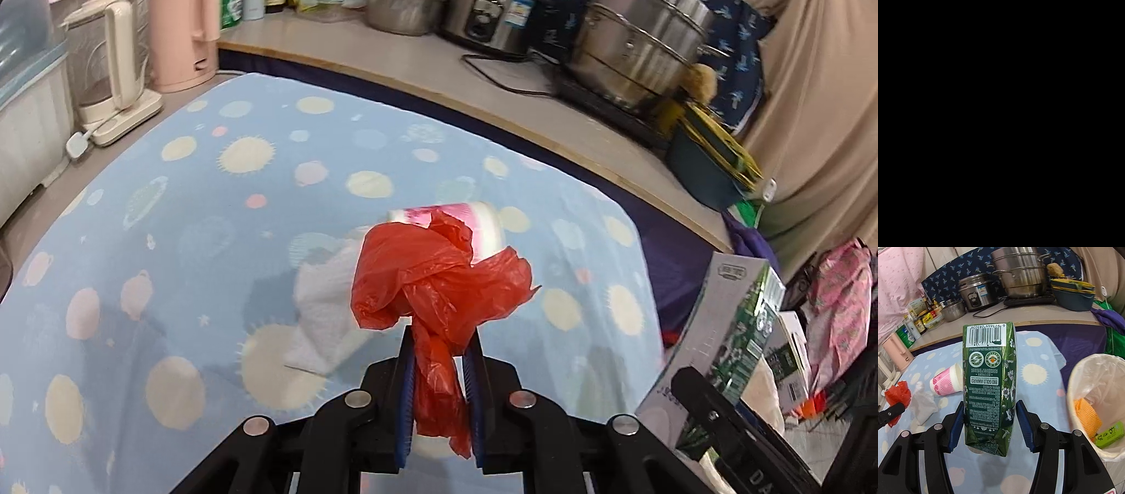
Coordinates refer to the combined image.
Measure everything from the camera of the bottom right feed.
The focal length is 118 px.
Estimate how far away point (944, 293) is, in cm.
89.7
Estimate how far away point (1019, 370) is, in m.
0.283
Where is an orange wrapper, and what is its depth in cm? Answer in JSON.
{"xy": [1086, 416], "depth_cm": 23.9}
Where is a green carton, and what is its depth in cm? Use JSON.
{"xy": [989, 380], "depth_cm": 8.8}
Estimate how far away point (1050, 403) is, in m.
0.208
